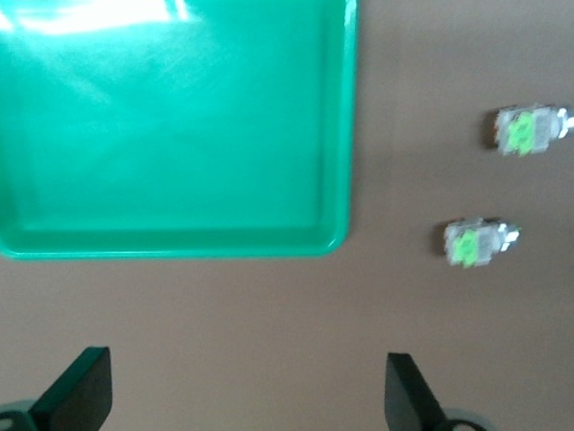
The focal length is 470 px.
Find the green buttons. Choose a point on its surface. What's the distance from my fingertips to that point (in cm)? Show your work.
Where the fingertips would meet: at (248, 379), depth ~ 16.4 cm
Green buttons: at (471, 241), depth ~ 44.0 cm
Forward = object depth - fingertip depth = 44.0 - 16.4 = 27.6 cm
Right of the fingertips ~ 19.3 cm
Down from the fingertips ~ -2.6 cm
Total distance = sqrt(forward**2 + right**2 + down**2) = sqrt(27.6**2 + 19.3**2 + (-2.6)**2) = 33.8 cm
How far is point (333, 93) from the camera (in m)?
0.398
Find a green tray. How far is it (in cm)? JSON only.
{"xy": [166, 240], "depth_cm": 44.7}
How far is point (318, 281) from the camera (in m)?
0.481
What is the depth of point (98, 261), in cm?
46.6
